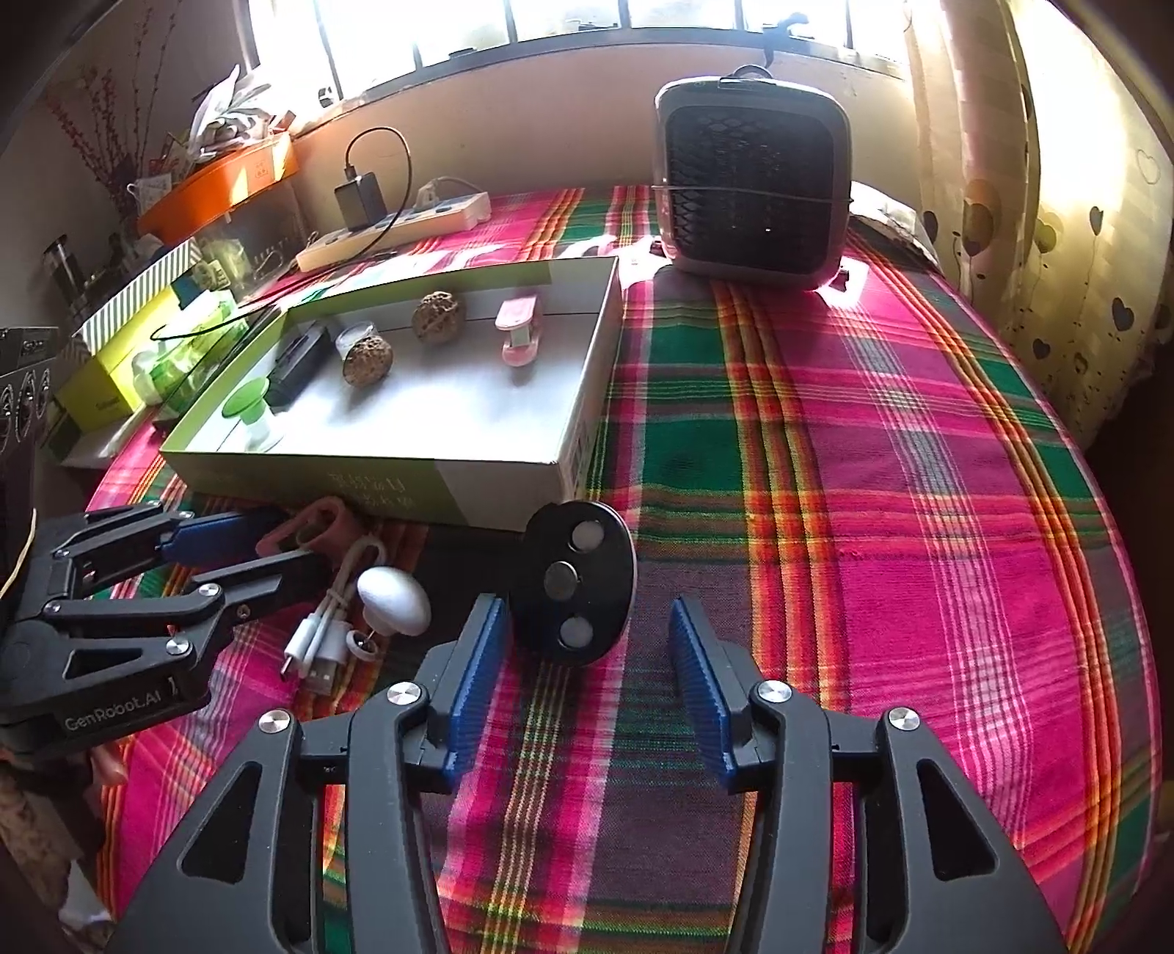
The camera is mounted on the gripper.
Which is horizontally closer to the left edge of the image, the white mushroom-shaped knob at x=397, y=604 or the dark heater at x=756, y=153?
the white mushroom-shaped knob

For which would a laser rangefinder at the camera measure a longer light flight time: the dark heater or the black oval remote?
the dark heater

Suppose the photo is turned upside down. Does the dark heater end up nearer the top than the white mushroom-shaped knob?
no

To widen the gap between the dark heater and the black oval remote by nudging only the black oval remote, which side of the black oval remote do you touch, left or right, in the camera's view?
right

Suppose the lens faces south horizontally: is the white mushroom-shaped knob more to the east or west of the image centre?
east

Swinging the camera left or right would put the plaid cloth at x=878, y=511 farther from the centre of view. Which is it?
left

